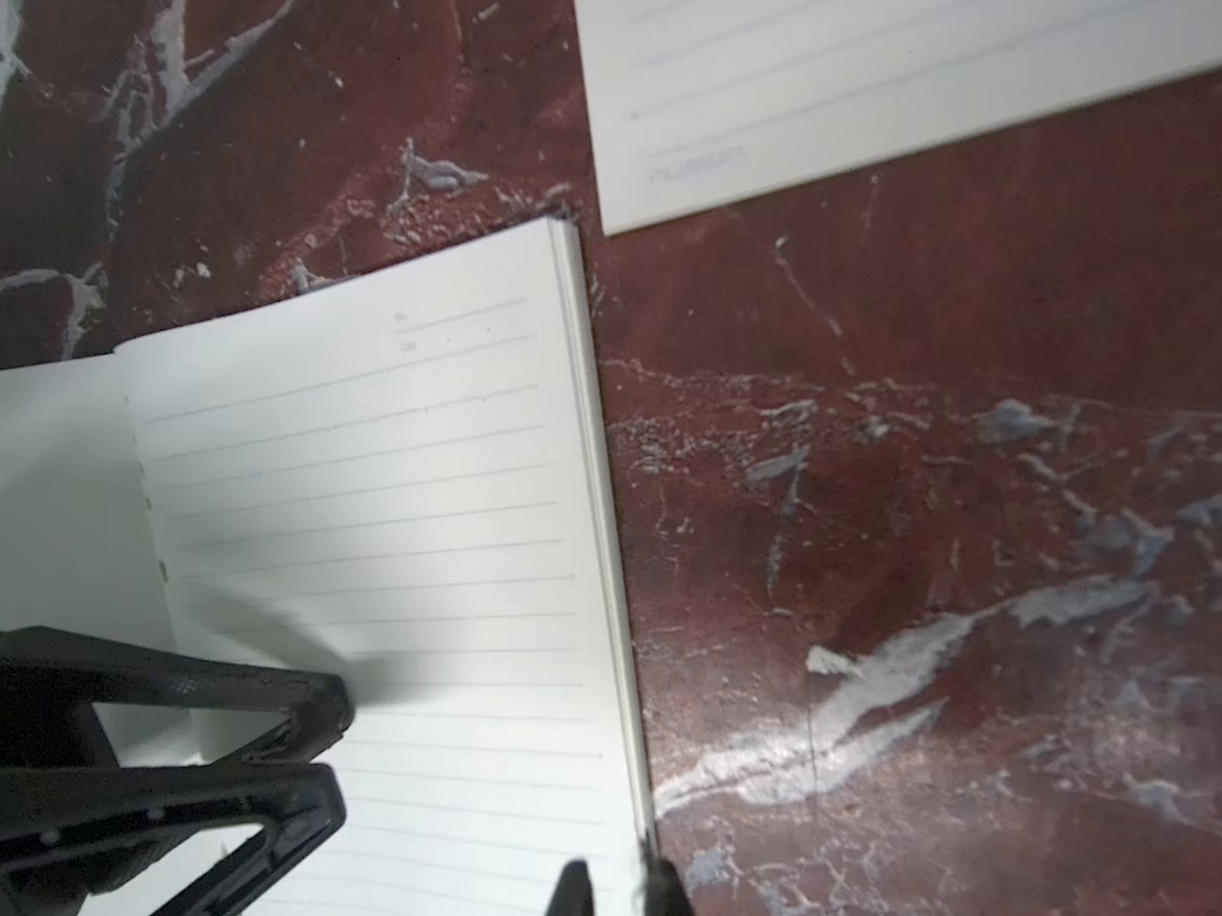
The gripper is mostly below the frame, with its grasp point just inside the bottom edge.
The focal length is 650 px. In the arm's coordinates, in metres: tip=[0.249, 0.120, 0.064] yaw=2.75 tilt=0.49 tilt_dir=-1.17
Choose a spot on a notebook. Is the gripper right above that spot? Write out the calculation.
Notebook: at (314, 484)
Where the gripper would land: (705, 737)
Gap right in the image: about -0.109 m
Gap up in the image: about 0.050 m
Image right, in the arm's axes = (cos(yaw), sin(yaw)) = (cos(2.75), sin(2.75)) = (-0.924, 0.382)
Image up, in the arm's axes = (-sin(yaw), cos(yaw)) = (-0.382, -0.924)
Move = gap right * image right + gap up * image up = -0.109 * (-0.924, 0.382) + 0.050 * (-0.382, -0.924) = (0.082, -0.088) m
Goal = tip + move = (0.249, 0.120) + (0.082, -0.088) = (0.331, 0.032) m
Length of the move = sqrt(0.082^2 + (-0.088)^2) = 0.120 m
Lined up (within 0.02 m)? 0.120 >= 0.02, so no
